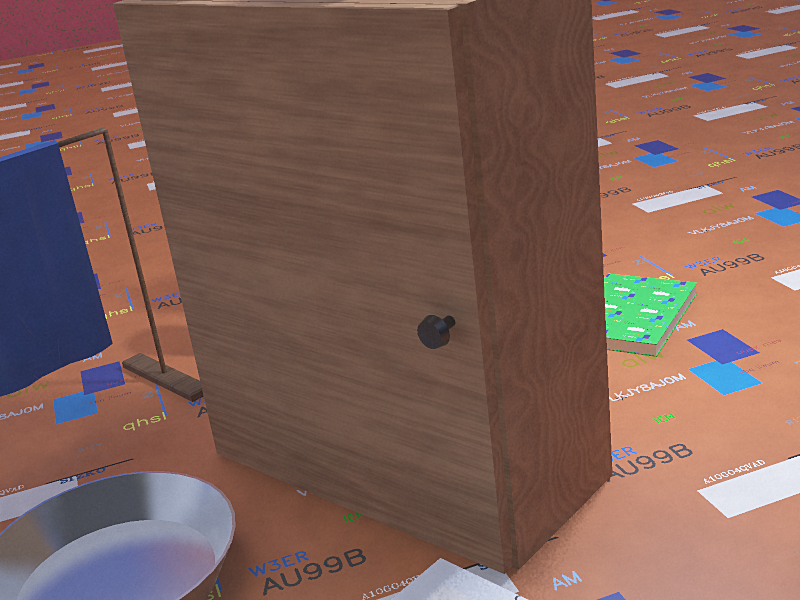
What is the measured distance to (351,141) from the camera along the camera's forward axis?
2.752 feet

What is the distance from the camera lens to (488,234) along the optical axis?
80.6cm

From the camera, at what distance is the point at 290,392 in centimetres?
103.3

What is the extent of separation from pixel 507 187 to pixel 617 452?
392 millimetres

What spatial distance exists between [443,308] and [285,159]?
191mm

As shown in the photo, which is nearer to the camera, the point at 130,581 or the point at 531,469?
the point at 531,469

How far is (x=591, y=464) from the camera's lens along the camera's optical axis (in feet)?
3.318

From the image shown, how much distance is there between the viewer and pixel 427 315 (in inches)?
33.98

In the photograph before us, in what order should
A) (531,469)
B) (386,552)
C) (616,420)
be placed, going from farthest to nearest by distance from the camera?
(616,420) → (386,552) → (531,469)

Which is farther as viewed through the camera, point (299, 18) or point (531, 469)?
point (531, 469)

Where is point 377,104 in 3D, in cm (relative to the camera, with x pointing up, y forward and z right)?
(14.9, 80.5, -1.7)

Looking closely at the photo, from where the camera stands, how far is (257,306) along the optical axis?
1011 millimetres

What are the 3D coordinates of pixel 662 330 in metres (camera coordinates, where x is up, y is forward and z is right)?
(-0.037, 1.277, 0.318)

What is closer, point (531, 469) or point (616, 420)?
point (531, 469)

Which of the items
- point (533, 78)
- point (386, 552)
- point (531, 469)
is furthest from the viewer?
point (386, 552)

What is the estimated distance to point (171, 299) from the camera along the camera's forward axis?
159.1cm

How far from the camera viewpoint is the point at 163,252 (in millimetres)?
1777

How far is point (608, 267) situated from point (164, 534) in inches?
29.69

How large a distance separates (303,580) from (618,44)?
213.3 centimetres

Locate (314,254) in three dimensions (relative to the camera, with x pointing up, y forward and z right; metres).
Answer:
(0.040, 0.925, -0.075)

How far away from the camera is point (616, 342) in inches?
50.23

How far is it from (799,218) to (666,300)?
367 millimetres

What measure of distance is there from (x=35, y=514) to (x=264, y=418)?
0.242m
